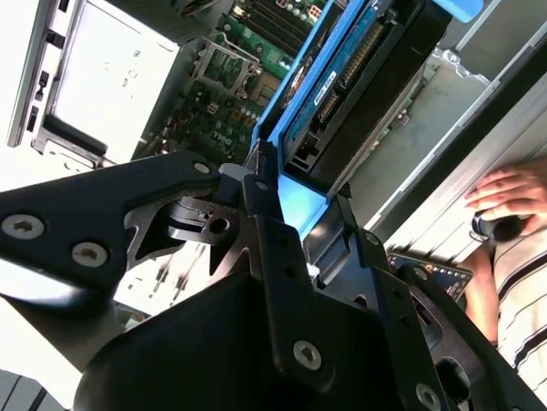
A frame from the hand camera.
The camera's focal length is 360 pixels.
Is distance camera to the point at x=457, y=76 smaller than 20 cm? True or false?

False.

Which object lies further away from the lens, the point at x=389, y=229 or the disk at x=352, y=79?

The point at x=389, y=229.

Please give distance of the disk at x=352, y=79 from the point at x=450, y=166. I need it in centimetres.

22.9 cm.

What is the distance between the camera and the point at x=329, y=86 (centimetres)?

13.9 cm.

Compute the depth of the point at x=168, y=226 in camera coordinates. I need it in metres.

0.105 m.

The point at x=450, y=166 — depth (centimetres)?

32.3 cm.

